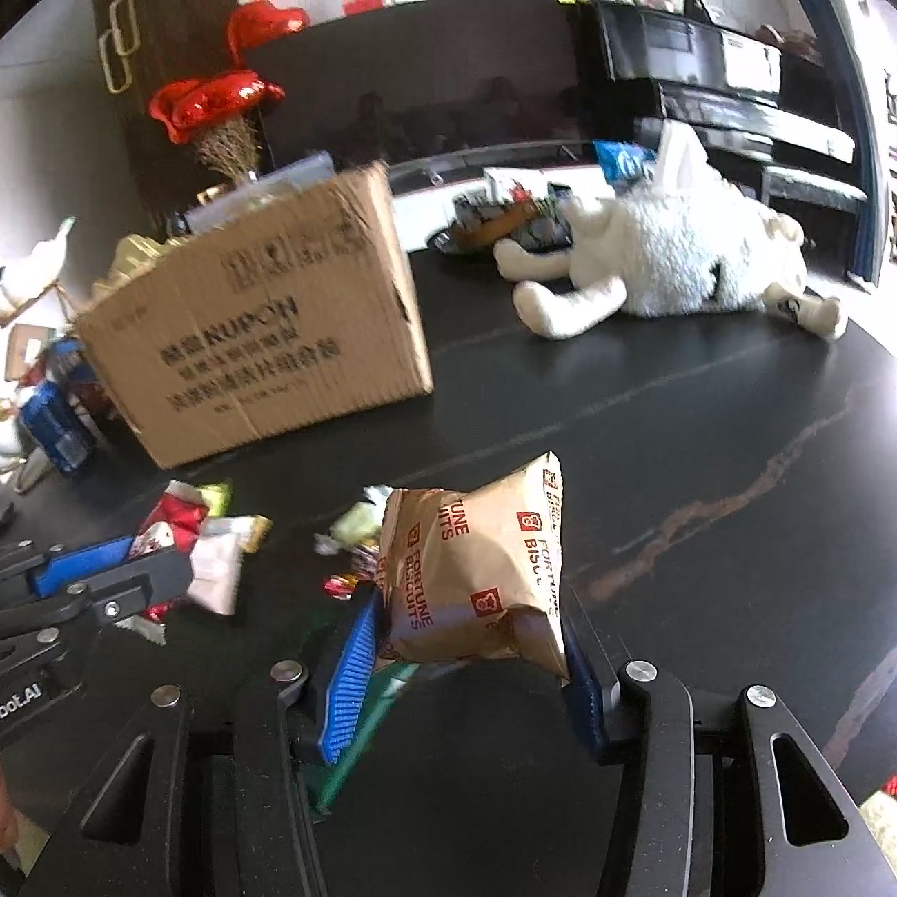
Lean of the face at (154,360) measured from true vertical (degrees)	1
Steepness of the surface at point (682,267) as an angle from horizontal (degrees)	81
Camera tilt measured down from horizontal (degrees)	43
